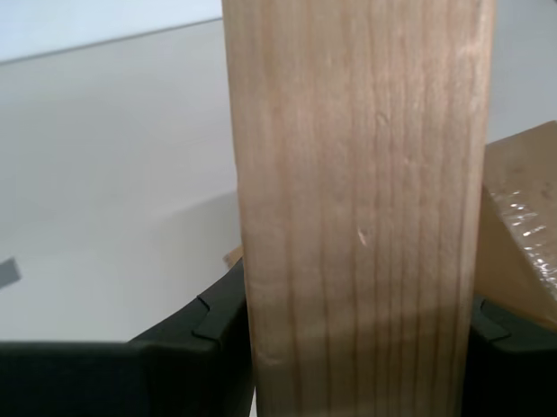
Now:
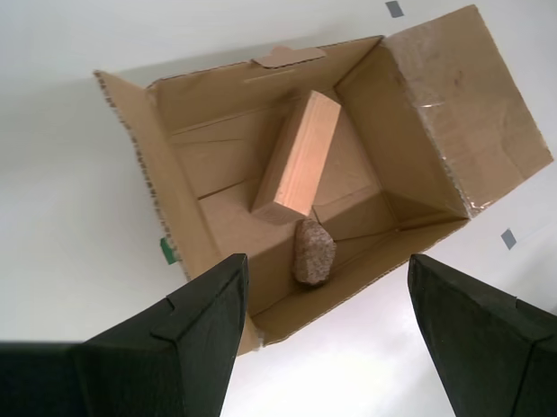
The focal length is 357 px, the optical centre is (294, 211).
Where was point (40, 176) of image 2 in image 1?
[159, 297]
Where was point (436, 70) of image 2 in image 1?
[521, 183]
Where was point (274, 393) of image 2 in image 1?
out of view
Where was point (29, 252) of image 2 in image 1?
hidden
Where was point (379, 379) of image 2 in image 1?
out of view
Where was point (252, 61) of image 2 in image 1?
hidden
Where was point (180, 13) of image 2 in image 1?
hidden
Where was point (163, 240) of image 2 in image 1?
hidden
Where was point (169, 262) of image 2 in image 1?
hidden
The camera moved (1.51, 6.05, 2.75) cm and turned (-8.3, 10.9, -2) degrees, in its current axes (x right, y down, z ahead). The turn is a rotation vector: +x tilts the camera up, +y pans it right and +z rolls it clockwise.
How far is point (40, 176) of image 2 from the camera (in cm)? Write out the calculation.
Same point in image 1: (159, 297)
Lens distortion: small
With the camera's turn undone = (159, 297) rotated by (8.3, -10.9, 2) degrees = (76, 243)
Parallax in y = 243 − 176 = 67 px
Pixels from centre = 243 − 211 = 32 px
Depth = (focal length × move down − pixels from centre × move ahead) ÷ parallax = (357 × 6.05 − 32 × 2.75) ÷ 67 = (2159.85 − 88) ÷ 67 = 2071.85 ÷ 67 = 30.9 cm
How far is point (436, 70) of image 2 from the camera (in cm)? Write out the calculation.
Same point in image 1: (521, 183)
Lens distortion: small
With the camera's turn undone = (521, 183) rotated by (8.3, -10.9, 2) degrees = (440, 141)
Parallax in y = 141 − 70 = 71 px
Pixels from centre = 141 − 211 = -70 px
Depth = (focal length × move down − pixels from centre × move ahead) ÷ parallax = (357 × 6.05 − (-70) × 2.75) ÷ 71 = (2159.85 − (-192.5)) ÷ 71 = 2352.35 ÷ 71 = 33.1 cm
